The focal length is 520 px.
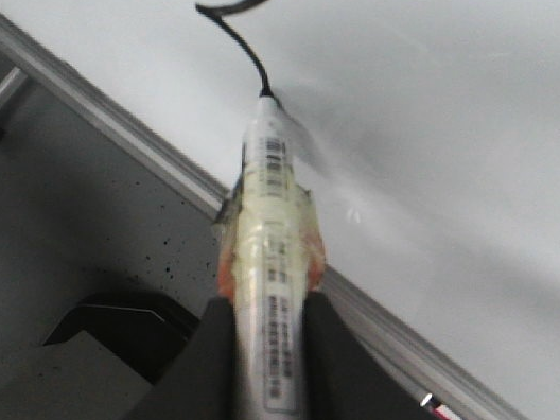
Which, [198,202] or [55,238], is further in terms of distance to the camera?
[55,238]

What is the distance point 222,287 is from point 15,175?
3.837 ft

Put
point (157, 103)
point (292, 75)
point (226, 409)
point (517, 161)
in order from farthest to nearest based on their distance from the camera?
point (157, 103) → point (292, 75) → point (517, 161) → point (226, 409)

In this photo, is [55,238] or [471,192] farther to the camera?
[55,238]

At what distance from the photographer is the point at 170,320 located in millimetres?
991

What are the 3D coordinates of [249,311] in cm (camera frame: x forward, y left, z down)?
(10.3, 0.6, 2.0)

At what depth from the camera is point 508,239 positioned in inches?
5.94

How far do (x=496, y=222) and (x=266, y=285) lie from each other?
7.8cm

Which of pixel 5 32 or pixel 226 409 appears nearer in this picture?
pixel 226 409

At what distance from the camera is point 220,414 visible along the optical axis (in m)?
0.08

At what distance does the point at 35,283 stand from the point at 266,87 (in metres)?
1.08

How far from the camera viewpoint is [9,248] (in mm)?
1114

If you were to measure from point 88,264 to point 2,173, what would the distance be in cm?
28.8

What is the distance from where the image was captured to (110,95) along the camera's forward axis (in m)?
0.22

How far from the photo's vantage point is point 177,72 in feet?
0.62

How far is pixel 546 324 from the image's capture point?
162 millimetres

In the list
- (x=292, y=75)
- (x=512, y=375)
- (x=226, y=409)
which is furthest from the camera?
(x=512, y=375)

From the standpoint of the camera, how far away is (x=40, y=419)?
2.164ft

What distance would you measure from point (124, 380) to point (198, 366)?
2.691 ft

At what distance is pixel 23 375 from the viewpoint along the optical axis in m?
0.71

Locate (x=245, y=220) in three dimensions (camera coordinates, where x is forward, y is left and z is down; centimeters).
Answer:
(12.2, 0.8, 0.2)

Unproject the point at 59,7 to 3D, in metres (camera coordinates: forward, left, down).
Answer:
(0.204, 0.088, -0.080)

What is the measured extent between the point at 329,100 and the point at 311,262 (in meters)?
0.06
